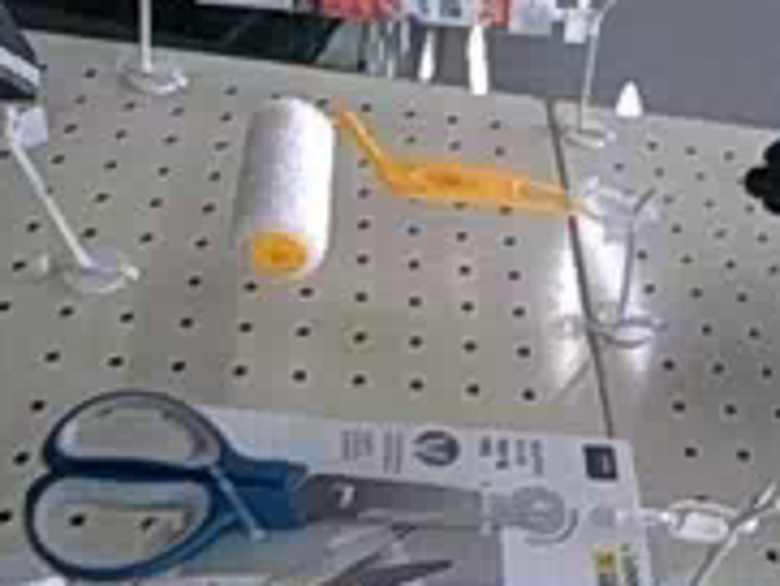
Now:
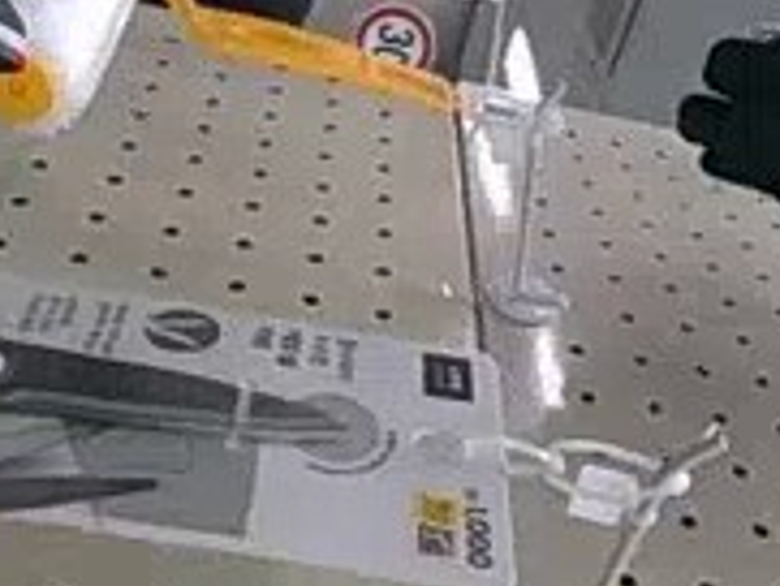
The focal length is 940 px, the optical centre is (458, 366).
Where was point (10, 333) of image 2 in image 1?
[344, 468]
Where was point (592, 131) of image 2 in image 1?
[672, 143]
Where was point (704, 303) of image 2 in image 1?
[767, 307]
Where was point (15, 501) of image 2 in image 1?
[383, 583]
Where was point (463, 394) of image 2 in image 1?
[611, 474]
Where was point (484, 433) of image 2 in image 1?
[627, 504]
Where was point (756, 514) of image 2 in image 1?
out of view
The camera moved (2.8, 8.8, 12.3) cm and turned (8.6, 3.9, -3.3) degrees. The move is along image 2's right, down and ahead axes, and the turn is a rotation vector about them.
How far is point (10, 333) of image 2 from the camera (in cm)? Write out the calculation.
Same point in image 1: (344, 468)
Lens distortion: small
Corrected for the turn = (344, 468) rotated by (-8.6, -3.9, 3.3) degrees = (264, 607)
Parallax in y = 607 - 333 = 274 px
Pixels from centre = 607 - 366 = 241 px
Depth = (focal length × move down - pixels from centre × move ahead) / parallax = (940 × 8.8 - 241 × 12.3) / 274 = (8272 - 2964.3) / 274 = 5307.7 / 274 = 19.4 cm
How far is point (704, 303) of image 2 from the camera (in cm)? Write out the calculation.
Same point in image 1: (767, 307)
Lens distortion: small
Corrected for the turn = (767, 307) rotated by (-8.6, -3.9, 3.3) degrees = (697, 464)
Parallax in y = 464 - 303 = 161 px
Pixels from centre = 464 - 366 = 98 px
Depth = (focal length × move down - pixels from centre × move ahead) / parallax = (940 × 8.8 - 98 × 12.3) / 161 = (8272 - 1205.4) / 161 = 7066.6 / 161 = 43.9 cm
